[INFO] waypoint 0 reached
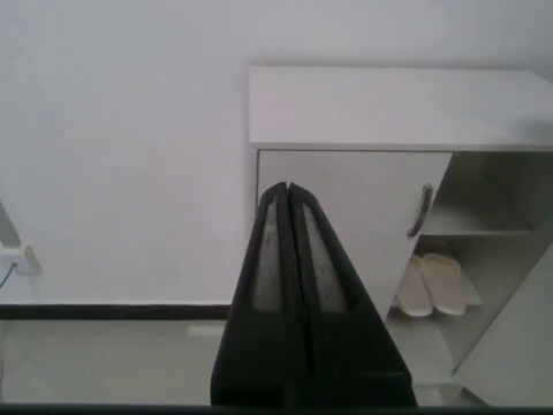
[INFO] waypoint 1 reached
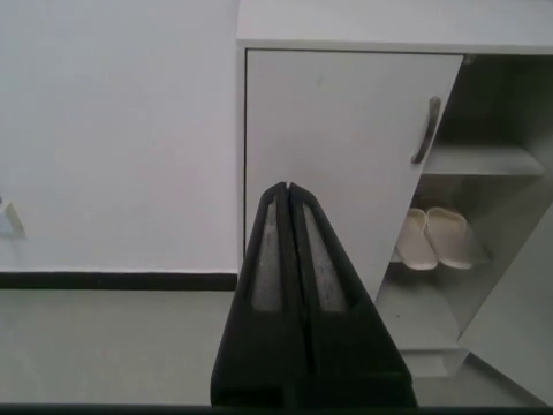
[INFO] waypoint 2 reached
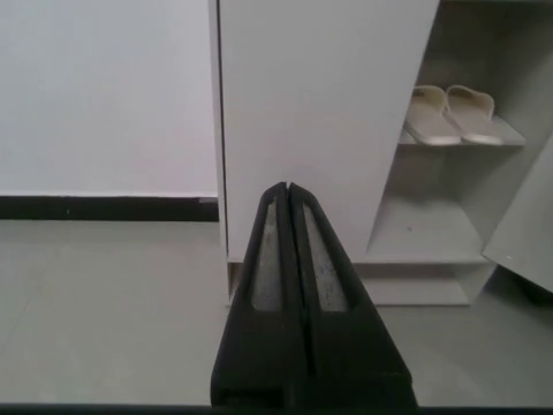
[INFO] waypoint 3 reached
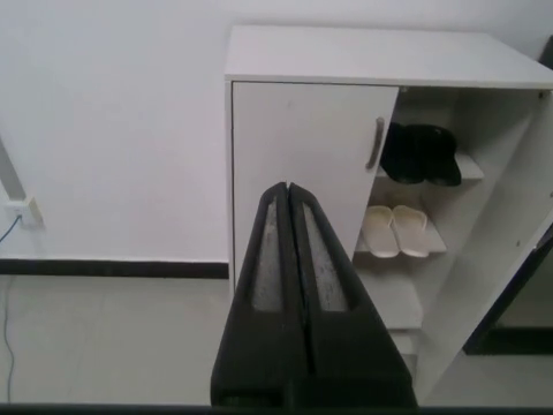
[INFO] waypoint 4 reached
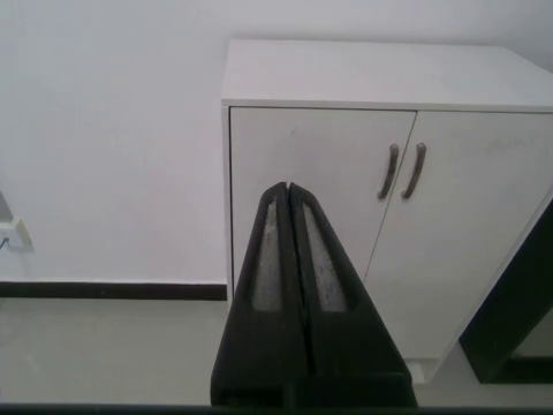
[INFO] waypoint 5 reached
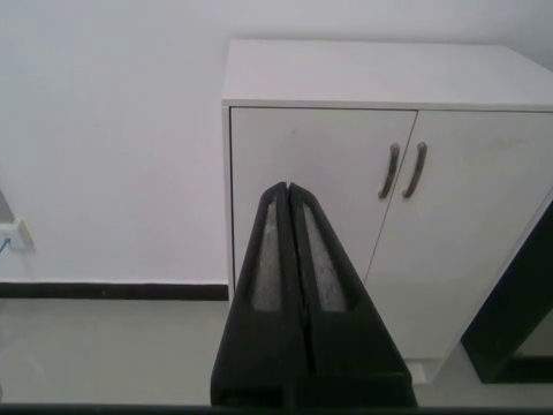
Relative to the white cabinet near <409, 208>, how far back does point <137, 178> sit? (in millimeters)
248

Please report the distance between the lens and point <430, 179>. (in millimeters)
535

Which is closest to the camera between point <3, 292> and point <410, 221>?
point <410, 221>

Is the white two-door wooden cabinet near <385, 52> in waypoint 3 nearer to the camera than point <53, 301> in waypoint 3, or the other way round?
white two-door wooden cabinet near <385, 52> in waypoint 3

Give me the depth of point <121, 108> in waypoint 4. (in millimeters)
716

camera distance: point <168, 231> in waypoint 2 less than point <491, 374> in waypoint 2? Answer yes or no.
no

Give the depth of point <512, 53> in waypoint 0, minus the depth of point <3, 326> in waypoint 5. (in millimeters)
-329

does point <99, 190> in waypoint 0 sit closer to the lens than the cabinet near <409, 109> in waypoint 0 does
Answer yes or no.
no

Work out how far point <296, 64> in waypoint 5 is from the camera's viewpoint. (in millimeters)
541

